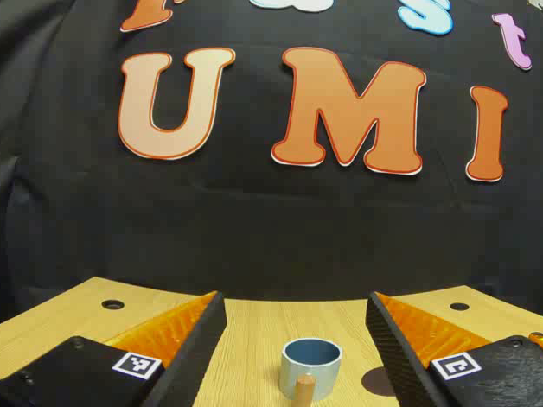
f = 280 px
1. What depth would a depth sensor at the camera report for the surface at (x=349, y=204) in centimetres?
65.2cm
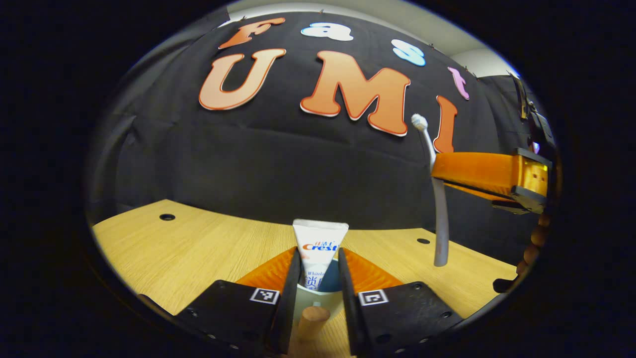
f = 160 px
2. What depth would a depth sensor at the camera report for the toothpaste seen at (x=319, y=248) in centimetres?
13.0cm
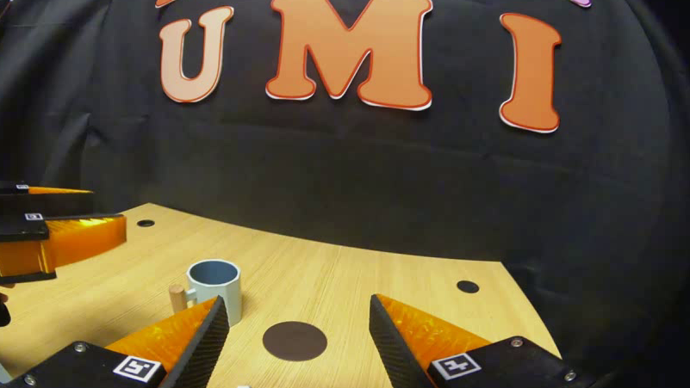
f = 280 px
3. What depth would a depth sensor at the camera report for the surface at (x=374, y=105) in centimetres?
52.1cm
